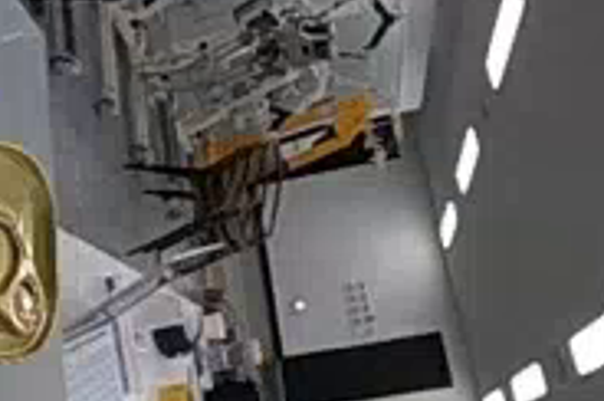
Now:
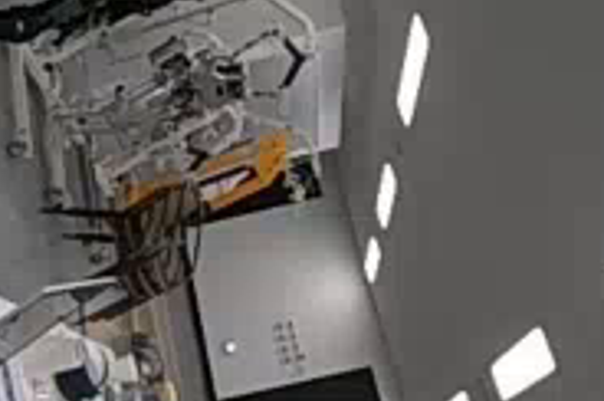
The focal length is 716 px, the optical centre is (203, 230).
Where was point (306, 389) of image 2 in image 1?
[374, 351]
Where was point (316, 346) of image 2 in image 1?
[386, 309]
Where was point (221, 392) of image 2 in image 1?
[288, 349]
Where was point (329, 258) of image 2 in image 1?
[405, 221]
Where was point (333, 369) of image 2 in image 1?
[401, 333]
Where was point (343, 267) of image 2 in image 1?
[417, 231]
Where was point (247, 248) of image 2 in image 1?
[322, 208]
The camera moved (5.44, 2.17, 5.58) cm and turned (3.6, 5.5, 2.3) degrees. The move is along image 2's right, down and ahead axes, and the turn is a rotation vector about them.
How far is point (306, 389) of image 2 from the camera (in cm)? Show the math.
Match in image 1: (374, 351)
Lens distortion: small
With the camera's turn undone = (374, 351) rotated by (-3.6, -5.5, -2.3) degrees = (310, 390)
Disparity in x = 310 − 306 = 4 px, too small to triangulate
Estimated depth ≈ 761.2 cm
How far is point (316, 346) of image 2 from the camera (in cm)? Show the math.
Match in image 1: (386, 309)
Lens distortion: small
With the camera's turn undone = (386, 309) rotated by (-3.6, -5.5, -2.3) degrees = (319, 347)
Disparity in x = 319 − 316 = 3 px, too small to triangulate
Estimated depth ≈ 772.1 cm
